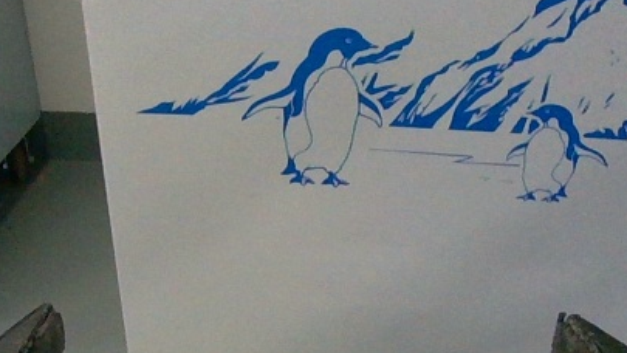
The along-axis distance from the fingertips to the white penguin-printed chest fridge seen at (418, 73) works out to 33.2 centimetres.
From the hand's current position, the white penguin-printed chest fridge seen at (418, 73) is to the right.
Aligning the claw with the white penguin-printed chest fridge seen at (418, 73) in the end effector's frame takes 10.6 centimetres to the right and 6.6 centimetres down.
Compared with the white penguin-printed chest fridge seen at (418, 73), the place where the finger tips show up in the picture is lower.
